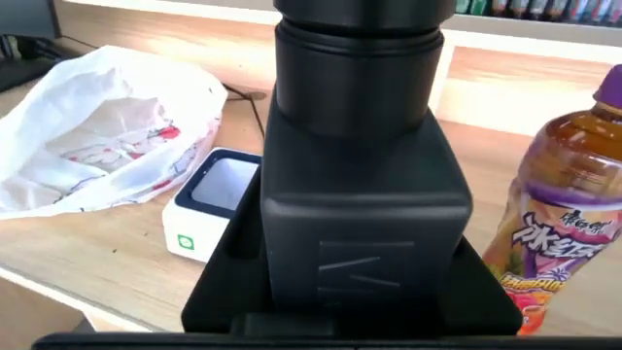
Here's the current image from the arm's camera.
Give the depth of the point at (68,182) relative to the camera. Report lengths in metres. Leave out the unit.
0.417

farther from camera: the point at (606,196) than the point at (579,307)? (Y/N)
N

What's farther from the viewpoint: the point at (191,225) or the point at (520,35)?
point at (520,35)

Tell me which of the point at (96,296) and the point at (91,239) sits nearer to the lens.
point at (96,296)

What's the as-the-crow-flies distance from the point at (520,35) to the point at (606,196), in metres? Leave out the unit.
0.342

Compute the norm of the vector from the point at (96,296) to the point at (579,307). Report lengths in metres. Leave out the unit.
0.448

